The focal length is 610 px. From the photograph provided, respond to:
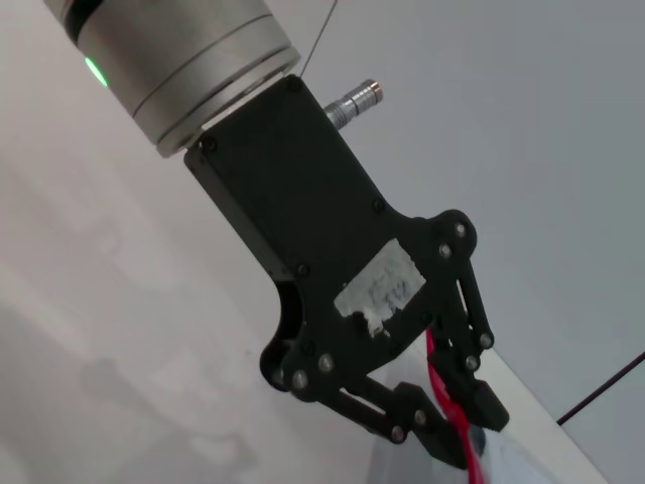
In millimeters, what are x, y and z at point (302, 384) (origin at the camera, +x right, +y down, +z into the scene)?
(-8, 44, 188)

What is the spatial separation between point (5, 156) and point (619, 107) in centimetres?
41.8

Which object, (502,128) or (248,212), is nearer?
(248,212)

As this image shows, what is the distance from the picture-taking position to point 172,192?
48.0cm

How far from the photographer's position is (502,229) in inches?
19.33

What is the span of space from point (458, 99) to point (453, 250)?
1.050ft

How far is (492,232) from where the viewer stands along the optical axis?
0.499 metres

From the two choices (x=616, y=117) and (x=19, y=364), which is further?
(x=616, y=117)

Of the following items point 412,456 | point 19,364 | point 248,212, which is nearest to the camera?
point 248,212

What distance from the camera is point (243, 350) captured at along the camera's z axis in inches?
15.77

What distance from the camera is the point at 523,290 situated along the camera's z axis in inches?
19.17

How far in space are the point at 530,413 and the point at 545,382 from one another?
0.091ft

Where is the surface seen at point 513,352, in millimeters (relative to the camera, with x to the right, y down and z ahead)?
(151, 90, 504)

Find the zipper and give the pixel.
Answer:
(454, 410)

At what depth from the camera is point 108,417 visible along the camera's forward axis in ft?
1.079

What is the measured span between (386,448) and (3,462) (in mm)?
219

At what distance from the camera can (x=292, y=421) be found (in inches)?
14.86

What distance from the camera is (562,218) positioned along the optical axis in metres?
0.451
